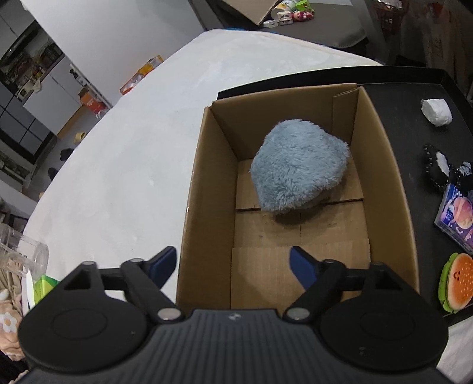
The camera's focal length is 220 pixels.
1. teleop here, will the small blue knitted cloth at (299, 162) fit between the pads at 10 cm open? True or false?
True
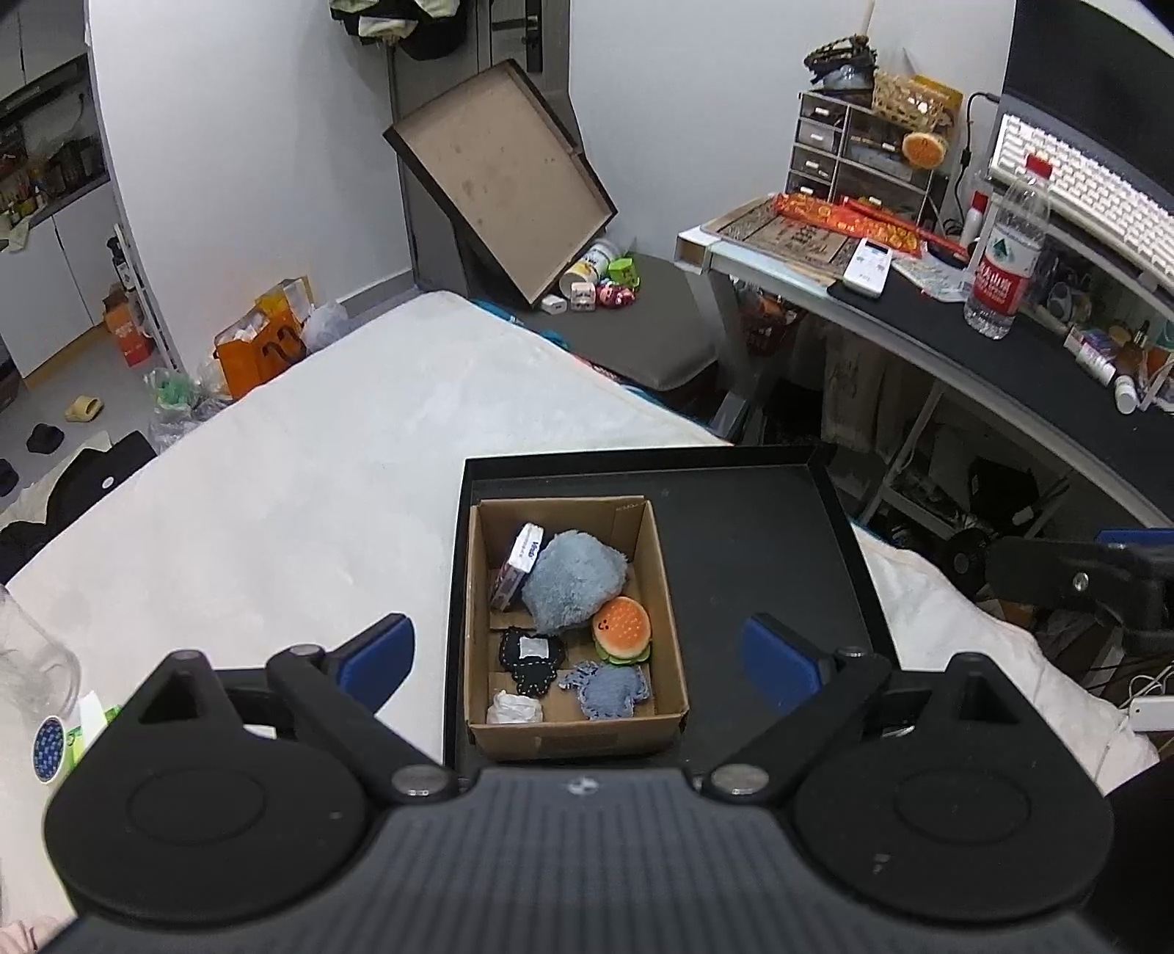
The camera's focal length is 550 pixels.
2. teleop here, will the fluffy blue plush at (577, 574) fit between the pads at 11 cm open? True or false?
True
